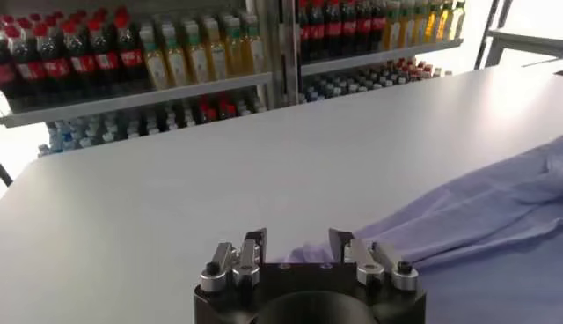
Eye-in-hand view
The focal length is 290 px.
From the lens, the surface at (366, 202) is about 37.4 centimeters away.
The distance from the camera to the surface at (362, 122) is 56.0 centimeters.
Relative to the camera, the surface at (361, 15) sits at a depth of 116.0 centimeters.
